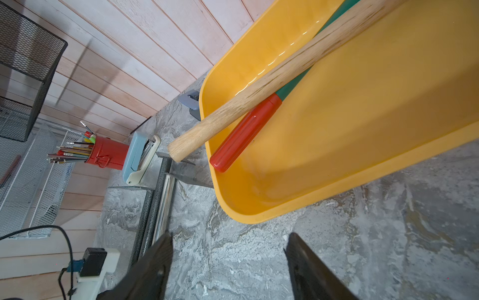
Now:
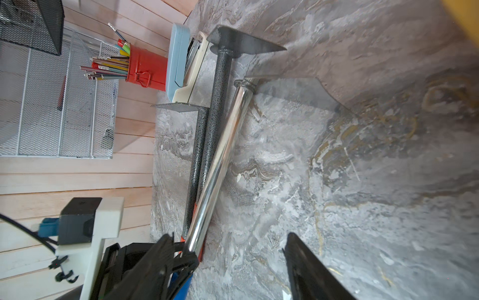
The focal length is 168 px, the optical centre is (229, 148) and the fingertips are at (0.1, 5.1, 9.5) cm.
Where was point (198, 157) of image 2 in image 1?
[143, 227]
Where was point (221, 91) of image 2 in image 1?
[163, 180]
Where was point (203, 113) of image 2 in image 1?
[150, 194]
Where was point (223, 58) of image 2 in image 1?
[166, 160]
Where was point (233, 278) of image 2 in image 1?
out of view
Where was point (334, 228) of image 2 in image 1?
[215, 262]
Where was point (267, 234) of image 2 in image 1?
[185, 279]
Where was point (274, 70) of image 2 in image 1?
[193, 171]
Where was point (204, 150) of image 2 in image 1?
[148, 221]
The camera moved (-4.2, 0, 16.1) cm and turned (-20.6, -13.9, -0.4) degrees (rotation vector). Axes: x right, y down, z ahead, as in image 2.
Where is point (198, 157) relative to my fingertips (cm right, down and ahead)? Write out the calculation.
Match in image 1: (143, 227)
Lens distortion: small
Corrected for the turn = (143, 227) rotated by (20.6, 13.9, 0.4) degrees = (195, 157)
Disparity in x = 195 - 198 = -3 px, too small to triangulate
Depth by eye ~ 27.9 cm
Right of the camera = (x - centre x) * depth / focal length = (198 - 229) * 27.9 / 168 = -5.1 cm
Down from the camera = (y - centre y) * depth / focal length = (157 - 148) * 27.9 / 168 = 1.5 cm
Offset = (right, down, depth) - fingertips = (-5.1, 1.5, 27.9) - (0.1, 5.1, 9.5) = (-5.2, -3.6, 18.4) cm
Would the fingertips close on that exact spot? no
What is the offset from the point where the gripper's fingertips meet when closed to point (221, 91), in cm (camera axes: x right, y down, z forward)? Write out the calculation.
Match in image 1: (163, 180)
Lens distortion: small, but non-square pixels can throw off triangulation
Depth by eye ~ 23.6 cm
Right of the camera ~ -1.2 cm
Down from the camera ~ -7.5 cm
Offset = (right, down, depth) - fingertips = (-1.2, -7.5, 23.6) - (0.1, 5.1, 9.5) = (-1.3, -12.6, 14.1) cm
Would the fingertips close on that exact spot? no
